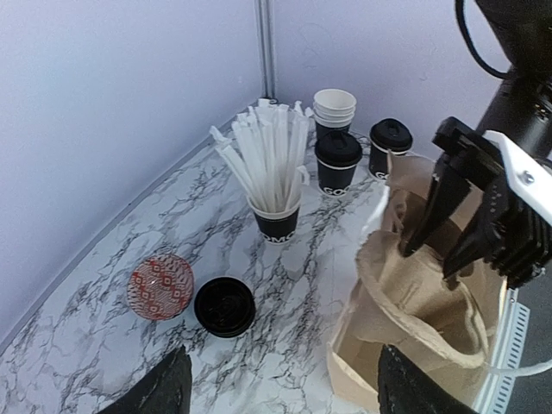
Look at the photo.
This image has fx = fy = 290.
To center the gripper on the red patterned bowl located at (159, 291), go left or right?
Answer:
left
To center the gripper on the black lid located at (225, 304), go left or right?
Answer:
left
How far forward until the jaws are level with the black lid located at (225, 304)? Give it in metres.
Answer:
0.268 metres
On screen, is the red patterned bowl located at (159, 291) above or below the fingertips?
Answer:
above
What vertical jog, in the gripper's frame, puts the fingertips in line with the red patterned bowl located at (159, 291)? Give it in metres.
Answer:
down by 0.230 metres
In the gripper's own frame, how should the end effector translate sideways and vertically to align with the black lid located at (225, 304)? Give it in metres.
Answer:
left by 0.088 metres, down by 0.218 metres
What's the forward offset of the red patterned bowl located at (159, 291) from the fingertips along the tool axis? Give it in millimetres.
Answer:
303 millimetres
